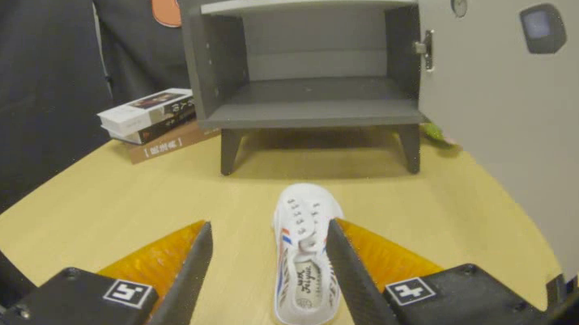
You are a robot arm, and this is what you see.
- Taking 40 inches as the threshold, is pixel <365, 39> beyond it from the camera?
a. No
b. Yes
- a
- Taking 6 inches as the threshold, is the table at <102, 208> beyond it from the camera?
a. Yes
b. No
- a
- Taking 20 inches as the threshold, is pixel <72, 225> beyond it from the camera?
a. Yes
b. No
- b
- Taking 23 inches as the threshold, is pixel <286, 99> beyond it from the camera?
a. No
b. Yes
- a
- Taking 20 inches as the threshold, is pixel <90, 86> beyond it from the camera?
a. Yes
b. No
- a
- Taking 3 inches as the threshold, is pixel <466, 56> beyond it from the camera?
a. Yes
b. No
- a
